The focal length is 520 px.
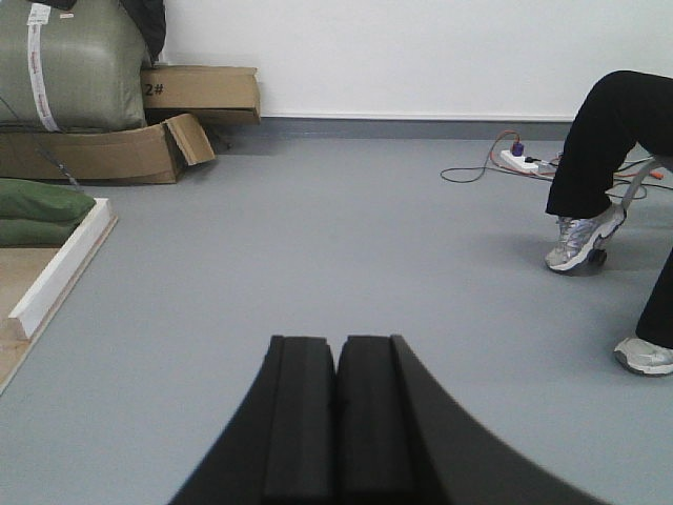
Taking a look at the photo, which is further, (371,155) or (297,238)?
(371,155)

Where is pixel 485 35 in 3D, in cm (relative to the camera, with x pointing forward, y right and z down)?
(245.6, 70.3, -93.8)

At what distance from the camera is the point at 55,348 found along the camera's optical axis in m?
1.394

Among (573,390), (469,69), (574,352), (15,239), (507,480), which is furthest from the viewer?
(469,69)

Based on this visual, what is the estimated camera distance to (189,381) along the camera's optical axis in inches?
51.37

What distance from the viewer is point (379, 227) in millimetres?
1975

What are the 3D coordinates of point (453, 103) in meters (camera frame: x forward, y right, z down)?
(2.652, 0.601, -0.668)

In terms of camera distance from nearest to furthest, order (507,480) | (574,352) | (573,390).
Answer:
(507,480) < (573,390) < (574,352)

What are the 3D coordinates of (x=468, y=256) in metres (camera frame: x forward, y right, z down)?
(1.821, 0.465, 0.074)

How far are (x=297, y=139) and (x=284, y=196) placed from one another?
0.649 m

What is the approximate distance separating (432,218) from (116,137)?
129.0 centimetres

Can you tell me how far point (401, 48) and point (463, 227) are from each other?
101.2 centimetres

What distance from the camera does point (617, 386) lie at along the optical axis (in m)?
1.323

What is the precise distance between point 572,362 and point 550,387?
126 mm

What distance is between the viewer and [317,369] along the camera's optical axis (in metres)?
0.115

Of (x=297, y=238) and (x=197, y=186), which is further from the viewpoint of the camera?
(x=197, y=186)

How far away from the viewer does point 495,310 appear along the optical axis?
1.568 m

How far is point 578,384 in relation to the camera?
4.352 feet

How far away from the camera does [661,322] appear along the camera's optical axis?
1303 millimetres

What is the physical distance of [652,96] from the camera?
1362 millimetres

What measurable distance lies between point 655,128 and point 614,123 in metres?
0.105

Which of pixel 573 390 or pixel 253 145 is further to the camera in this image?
pixel 253 145

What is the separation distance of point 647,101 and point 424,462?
1.563 meters
